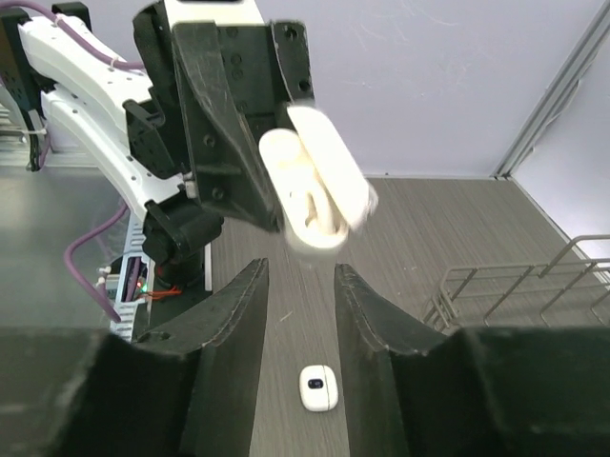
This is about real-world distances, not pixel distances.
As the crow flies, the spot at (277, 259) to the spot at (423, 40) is 0.472 m.
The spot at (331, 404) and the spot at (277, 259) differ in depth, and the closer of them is the spot at (331, 404).
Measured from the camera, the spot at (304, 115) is 0.169 m away.
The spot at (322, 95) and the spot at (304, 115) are 0.585 m apart.
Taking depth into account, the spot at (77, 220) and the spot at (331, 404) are 0.469 m apart.
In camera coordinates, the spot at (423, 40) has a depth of 0.669 m.
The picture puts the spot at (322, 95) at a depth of 0.717 m.
